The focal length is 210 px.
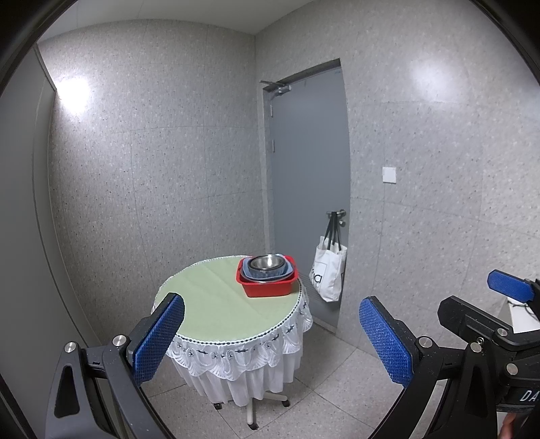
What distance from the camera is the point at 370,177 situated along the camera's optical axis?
4.325 ft

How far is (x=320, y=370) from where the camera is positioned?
131.0 cm

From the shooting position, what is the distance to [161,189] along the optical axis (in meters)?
1.418

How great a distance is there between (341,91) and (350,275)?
1.484 m

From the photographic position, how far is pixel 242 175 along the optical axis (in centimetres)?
195.1

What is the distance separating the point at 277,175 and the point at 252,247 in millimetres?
781

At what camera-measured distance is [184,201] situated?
156.8cm

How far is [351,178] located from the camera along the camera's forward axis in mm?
1436

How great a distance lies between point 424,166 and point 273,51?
1840 millimetres

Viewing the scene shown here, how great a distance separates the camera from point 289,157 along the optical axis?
6.247 ft

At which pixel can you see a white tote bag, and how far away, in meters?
(328, 273), 1.615 meters

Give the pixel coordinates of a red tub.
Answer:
(268, 288)

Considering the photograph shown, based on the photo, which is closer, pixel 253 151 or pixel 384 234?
pixel 384 234

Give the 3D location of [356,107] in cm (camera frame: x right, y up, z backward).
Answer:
(60.8, 88.9, -125.0)

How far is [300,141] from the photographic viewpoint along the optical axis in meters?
1.767

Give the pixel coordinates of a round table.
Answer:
[215,304]

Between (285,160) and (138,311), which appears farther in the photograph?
(285,160)

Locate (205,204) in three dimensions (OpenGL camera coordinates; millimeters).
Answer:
(-570, 217, -1712)

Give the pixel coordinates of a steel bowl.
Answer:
[266, 262]

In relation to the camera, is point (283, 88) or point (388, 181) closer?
point (388, 181)

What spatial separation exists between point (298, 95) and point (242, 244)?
1547mm

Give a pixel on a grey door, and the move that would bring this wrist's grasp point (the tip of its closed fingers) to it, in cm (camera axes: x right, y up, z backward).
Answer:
(310, 189), offset (33.3, 39.5, -166.8)
